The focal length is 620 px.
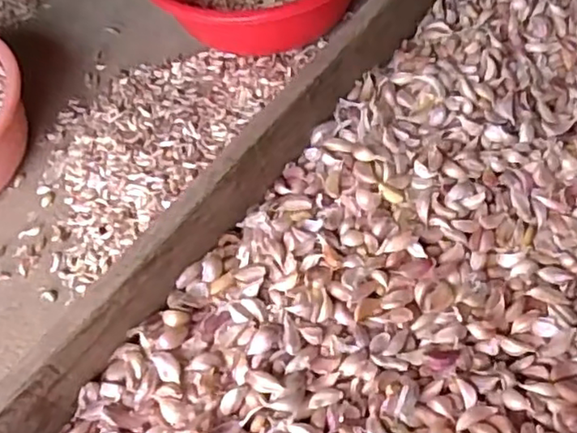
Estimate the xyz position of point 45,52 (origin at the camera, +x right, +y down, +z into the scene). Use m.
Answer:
(-0.441, -0.307, 1.245)

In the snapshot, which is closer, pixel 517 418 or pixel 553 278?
pixel 517 418

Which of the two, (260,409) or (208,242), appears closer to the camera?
(260,409)

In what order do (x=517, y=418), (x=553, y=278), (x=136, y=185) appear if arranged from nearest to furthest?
(x=517, y=418)
(x=553, y=278)
(x=136, y=185)

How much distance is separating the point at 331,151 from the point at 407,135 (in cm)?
6.6

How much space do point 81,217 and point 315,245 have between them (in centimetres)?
58.6

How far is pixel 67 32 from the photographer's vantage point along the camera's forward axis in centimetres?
125.1

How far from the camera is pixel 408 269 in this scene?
17.60 inches

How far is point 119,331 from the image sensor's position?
454 mm

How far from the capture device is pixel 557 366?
0.383 metres

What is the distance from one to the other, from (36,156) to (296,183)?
0.675 metres

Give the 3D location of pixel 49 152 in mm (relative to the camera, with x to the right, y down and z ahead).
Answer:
(-363, -99, 1041)

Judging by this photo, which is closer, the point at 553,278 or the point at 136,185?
the point at 553,278

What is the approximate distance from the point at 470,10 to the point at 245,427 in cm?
42.7

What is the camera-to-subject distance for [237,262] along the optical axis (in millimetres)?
478

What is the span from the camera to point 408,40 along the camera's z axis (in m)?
0.563

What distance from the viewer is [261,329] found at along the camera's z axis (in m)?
0.436

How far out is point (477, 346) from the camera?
1.353 ft

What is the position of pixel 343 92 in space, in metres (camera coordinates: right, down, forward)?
(0.050, -0.107, 0.534)

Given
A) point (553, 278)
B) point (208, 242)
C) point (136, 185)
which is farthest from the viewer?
point (136, 185)

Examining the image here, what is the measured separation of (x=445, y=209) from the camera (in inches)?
18.29

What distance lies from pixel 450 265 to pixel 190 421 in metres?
0.207

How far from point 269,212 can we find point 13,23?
38.72 inches
